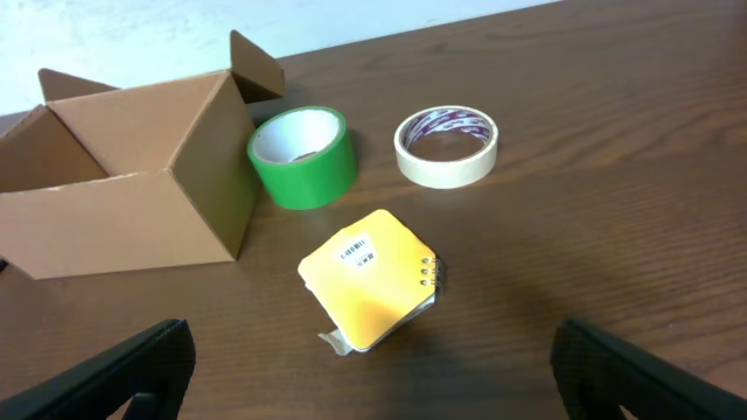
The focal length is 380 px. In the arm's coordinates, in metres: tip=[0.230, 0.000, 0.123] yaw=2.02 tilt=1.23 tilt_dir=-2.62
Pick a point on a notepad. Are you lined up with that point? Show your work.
Notepad: pixel (370, 278)
Going straight down, the gripper lands: below the image
Error right in the image ≈ -0.023 m
Error up in the image ≈ 0.102 m
Image right, in the arm's axes = (cos(yaw), sin(yaw)) = (cos(2.02), sin(2.02)) = (-0.434, 0.901)
Image up, in the arm's axes = (-sin(yaw), cos(yaw)) = (-0.901, -0.434)
Move = error right · image right + error up · image up = -0.023 · (-0.434, 0.901) + 0.102 · (-0.901, -0.434) = (-0.082, -0.065) m
Target = tip + move = (0.230, 0.000) + (-0.082, -0.065) = (0.148, -0.065) m
Length of the move = √((-0.082)² + (-0.065)²) = 0.105 m
Lined up (within 0.02 m)? 0.105 ≥ 0.02, so no
